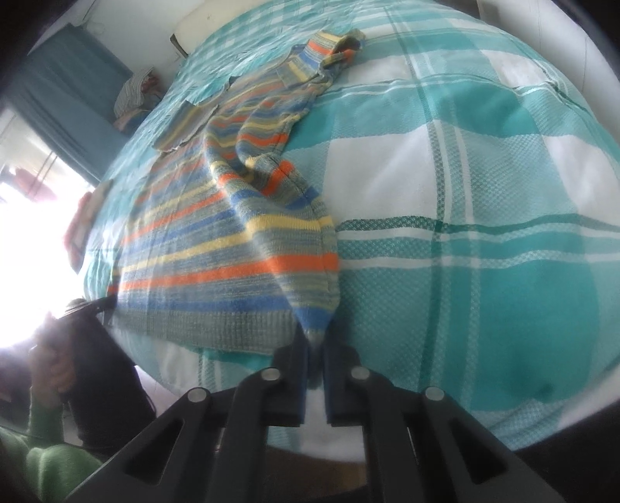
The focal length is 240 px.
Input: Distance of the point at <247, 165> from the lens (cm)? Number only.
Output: 17
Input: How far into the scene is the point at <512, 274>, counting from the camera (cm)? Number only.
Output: 8
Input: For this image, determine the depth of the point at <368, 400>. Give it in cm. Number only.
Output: 6
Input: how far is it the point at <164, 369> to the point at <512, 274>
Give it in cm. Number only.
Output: 24
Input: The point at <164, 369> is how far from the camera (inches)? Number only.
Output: 6
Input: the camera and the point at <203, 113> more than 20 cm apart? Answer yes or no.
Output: yes
